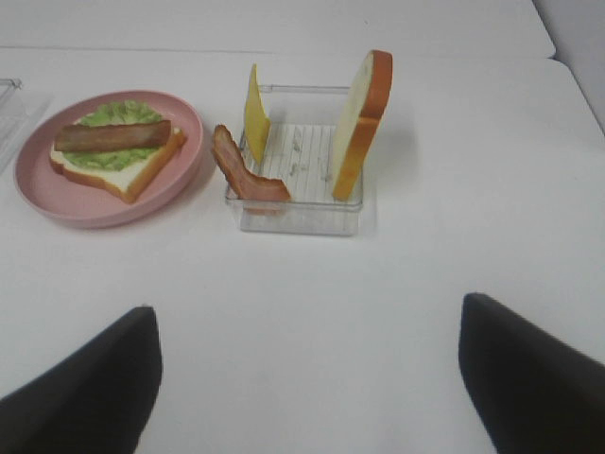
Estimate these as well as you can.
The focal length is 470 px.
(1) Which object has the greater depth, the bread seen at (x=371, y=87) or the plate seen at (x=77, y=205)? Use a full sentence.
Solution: Of the two, the bread seen at (x=371, y=87) and the plate seen at (x=77, y=205), the farther is the plate.
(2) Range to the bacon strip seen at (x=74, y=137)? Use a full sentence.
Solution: The camera sees the bacon strip seen at (x=74, y=137) at a depth of 53.8 cm.
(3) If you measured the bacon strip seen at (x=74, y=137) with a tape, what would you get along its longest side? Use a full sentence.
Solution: The physical length of the bacon strip seen at (x=74, y=137) comes to roughly 12.7 cm.
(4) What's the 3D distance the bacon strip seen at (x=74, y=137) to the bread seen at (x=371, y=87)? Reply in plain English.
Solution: Straight-line distance, the bacon strip seen at (x=74, y=137) to the bread seen at (x=371, y=87): 34.1 cm.
